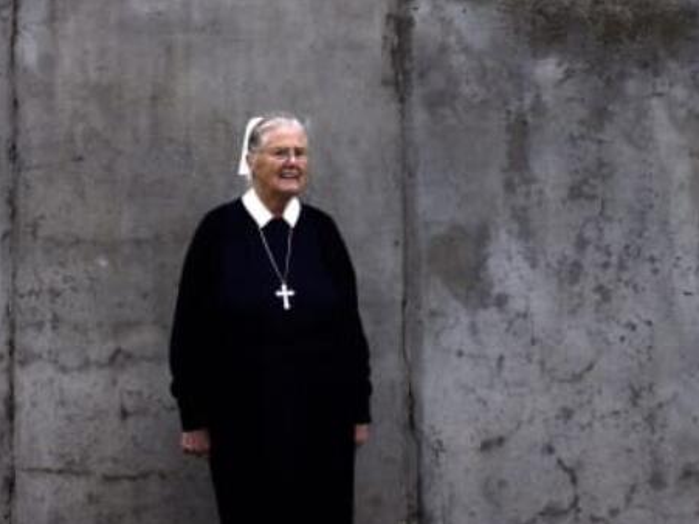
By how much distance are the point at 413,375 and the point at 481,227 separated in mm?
688

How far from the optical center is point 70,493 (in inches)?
175

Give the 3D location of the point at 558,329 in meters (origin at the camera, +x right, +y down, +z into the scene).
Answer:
(0.87, 0.28, 4.67)

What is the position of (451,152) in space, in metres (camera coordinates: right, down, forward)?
(0.42, -0.46, 4.62)

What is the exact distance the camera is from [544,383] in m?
4.65

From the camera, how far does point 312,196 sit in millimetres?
4523

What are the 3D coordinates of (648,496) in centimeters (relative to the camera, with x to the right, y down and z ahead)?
(124, 98, 468)

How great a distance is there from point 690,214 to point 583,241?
477mm

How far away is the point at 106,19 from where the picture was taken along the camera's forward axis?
451 cm

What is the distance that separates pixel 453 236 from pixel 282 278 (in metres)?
0.98

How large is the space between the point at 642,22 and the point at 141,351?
101 inches

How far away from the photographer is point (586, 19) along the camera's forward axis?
15.5 ft

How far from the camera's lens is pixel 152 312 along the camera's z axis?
449 centimetres

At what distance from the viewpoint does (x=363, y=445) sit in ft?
14.9

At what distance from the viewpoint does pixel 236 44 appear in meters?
4.54

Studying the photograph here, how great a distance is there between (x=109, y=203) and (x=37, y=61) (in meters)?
0.68

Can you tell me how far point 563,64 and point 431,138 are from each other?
2.16 feet

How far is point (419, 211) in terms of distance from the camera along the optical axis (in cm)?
460
